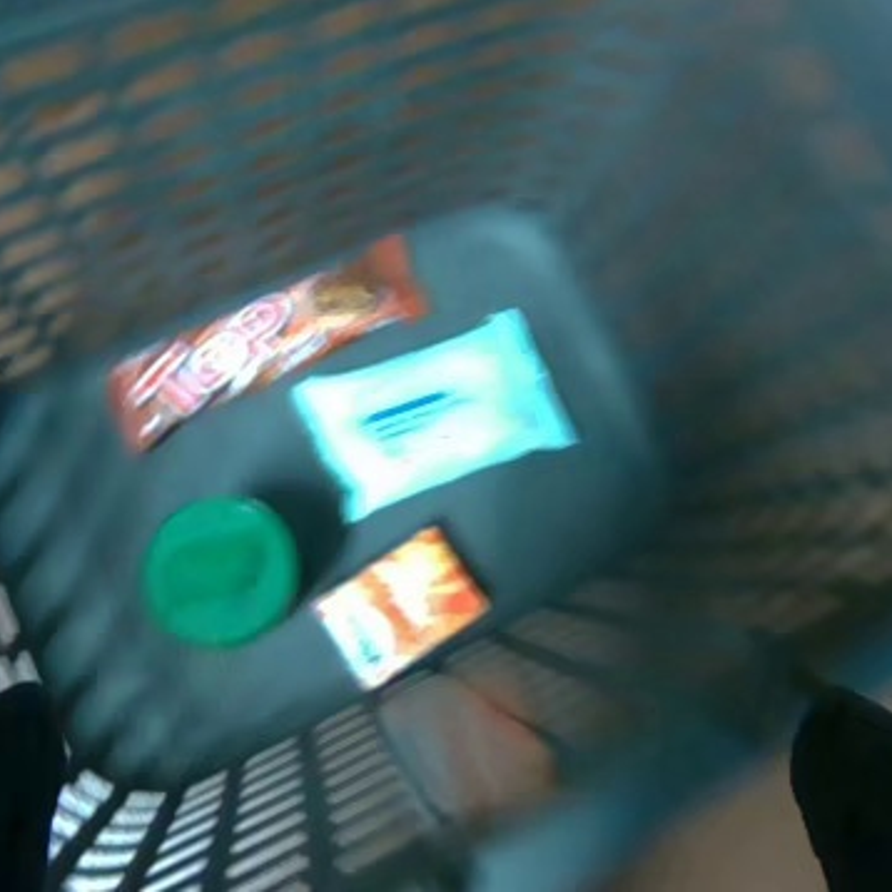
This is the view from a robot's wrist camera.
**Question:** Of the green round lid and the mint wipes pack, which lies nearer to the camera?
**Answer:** the green round lid

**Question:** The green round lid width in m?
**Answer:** 0.067 m

